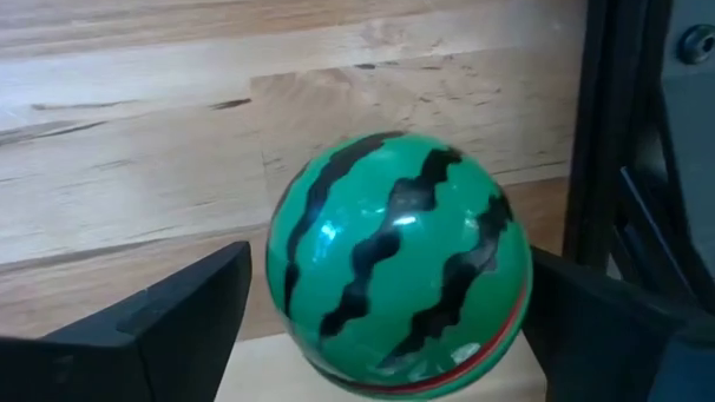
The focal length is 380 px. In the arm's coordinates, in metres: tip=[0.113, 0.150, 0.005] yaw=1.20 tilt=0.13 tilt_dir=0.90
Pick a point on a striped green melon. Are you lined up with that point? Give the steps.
Striped green melon: pixel (399, 258)
Going straight down, the gripper lands at: (383, 256)
Error right in the image ≈ -0.005 m (measured parallel to the ground, though from here the point appears right of the landing spot)
Error up in the image ≈ 0.022 m
Image right, in the arm's axes = (cos(yaw), sin(yaw)) = (cos(1.20), sin(1.20)) = (0.362, 0.932)
Image up, in the arm's axes = (-sin(yaw), cos(yaw)) = (-0.932, 0.362)
Move = error right × image right + error up × image up = -0.005 × (0.362, 0.932) + 0.022 × (-0.932, 0.362) = (-0.022, 0.003) m
Goal = tip + move = (0.113, 0.150) + (-0.022, 0.003) = (0.091, 0.153) m
Distance to move = √((-0.022)² + 0.003²) = 0.022 m
Lined up (within 0.02 m)? 0.022 ≥ 0.02, so no
